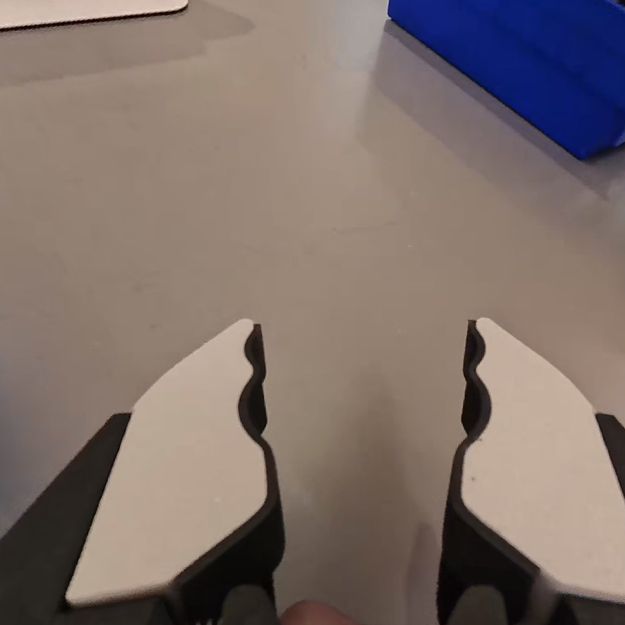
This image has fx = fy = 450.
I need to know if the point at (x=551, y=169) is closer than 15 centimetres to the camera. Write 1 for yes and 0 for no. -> 0
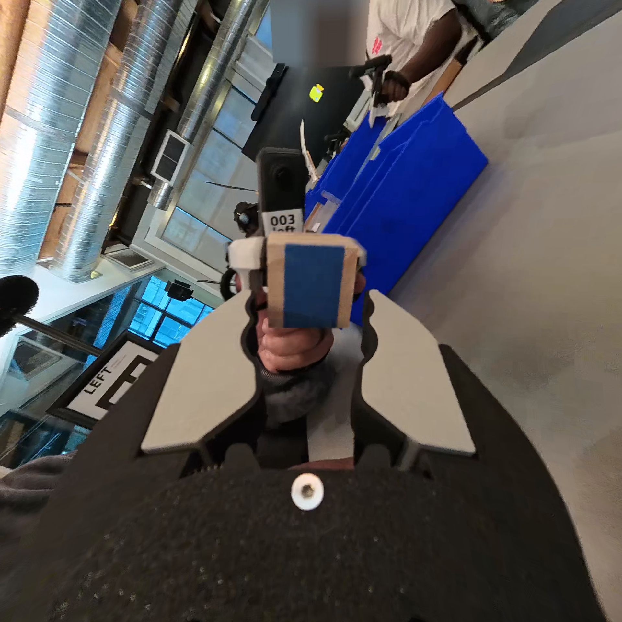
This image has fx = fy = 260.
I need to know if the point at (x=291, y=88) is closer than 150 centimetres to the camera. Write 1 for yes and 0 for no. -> 0
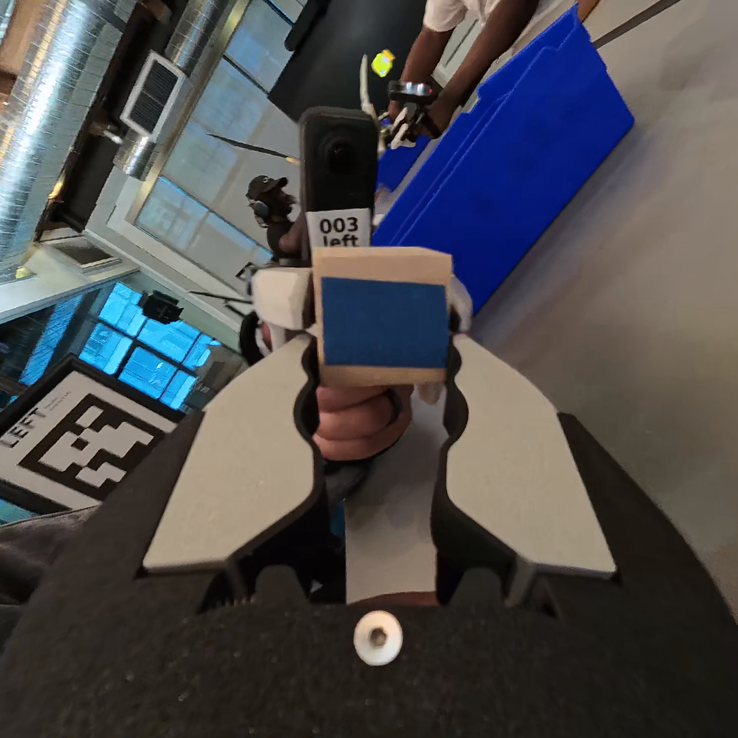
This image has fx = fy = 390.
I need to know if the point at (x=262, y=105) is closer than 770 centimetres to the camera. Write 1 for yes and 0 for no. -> 1
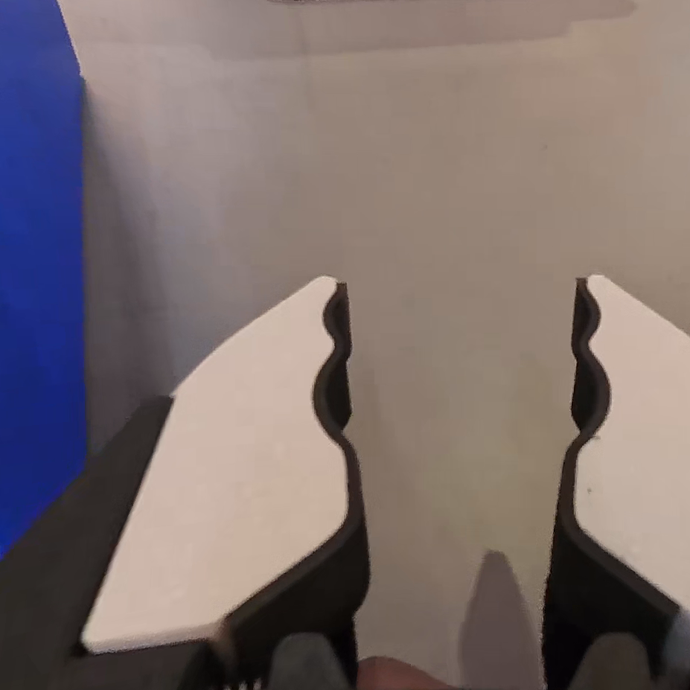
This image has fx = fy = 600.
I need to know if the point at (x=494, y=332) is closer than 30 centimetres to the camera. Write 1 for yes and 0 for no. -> 1
